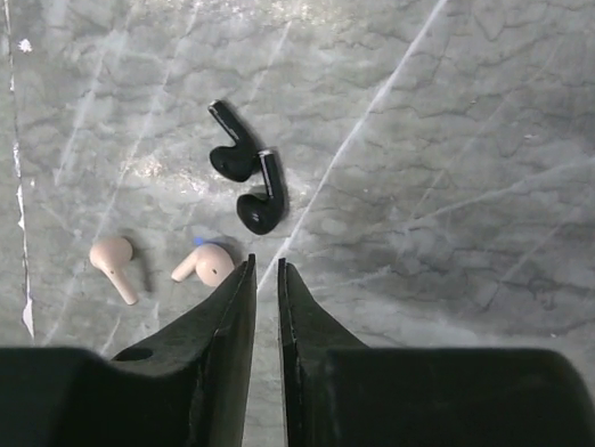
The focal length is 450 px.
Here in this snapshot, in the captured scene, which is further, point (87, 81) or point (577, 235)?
point (87, 81)

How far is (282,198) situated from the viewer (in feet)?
0.571

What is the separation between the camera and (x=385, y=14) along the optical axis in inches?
5.79

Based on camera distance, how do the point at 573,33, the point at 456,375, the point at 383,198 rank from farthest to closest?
1. the point at 383,198
2. the point at 573,33
3. the point at 456,375

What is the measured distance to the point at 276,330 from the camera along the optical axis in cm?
19.7

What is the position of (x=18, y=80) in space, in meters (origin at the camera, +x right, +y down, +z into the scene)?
(-0.123, -0.063, 0.191)

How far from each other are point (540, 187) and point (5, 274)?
25.2 cm

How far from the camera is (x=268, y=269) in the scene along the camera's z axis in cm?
18.8

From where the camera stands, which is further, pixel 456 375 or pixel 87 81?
pixel 87 81

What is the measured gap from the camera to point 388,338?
184 millimetres

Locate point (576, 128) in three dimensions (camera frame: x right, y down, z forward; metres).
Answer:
(0.088, -0.030, 0.144)

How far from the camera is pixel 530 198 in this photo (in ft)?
0.504

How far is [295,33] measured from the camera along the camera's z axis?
15.6 centimetres

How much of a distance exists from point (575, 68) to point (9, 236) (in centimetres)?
25.2

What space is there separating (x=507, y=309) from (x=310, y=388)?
0.147m

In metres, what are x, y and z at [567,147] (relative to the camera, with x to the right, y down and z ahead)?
(0.087, -0.024, 0.146)

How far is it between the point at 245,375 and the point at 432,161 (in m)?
0.095

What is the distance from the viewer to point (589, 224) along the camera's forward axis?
0.496 ft

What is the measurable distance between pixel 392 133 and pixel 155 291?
0.128m

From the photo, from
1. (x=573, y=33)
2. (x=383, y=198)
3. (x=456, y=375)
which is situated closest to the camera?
(x=456, y=375)

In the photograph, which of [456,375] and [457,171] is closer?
[456,375]

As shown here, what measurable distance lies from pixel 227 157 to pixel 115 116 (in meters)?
0.059

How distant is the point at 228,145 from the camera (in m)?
0.176
